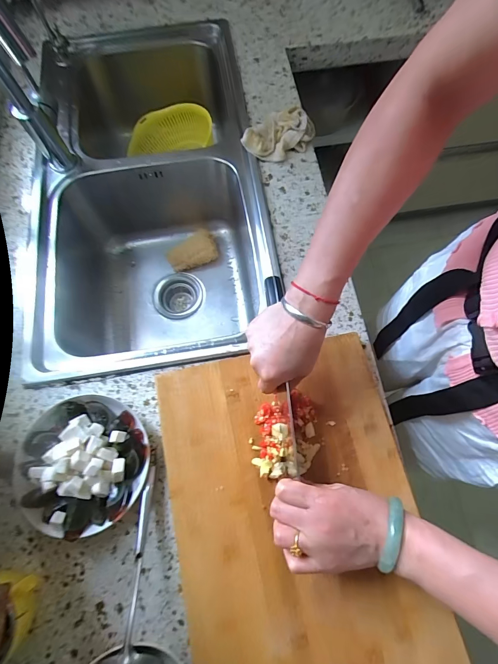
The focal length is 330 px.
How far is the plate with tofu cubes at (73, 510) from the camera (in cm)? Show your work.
Opposite edges: (81, 395), (81, 538)
Actual span ≈ 18.2 cm
Span in the image = 538 - 395 = 143 px
Distance from the camera = focal length * actual span / span in the image = 330 * 18.2 / 143 = 42.0 cm
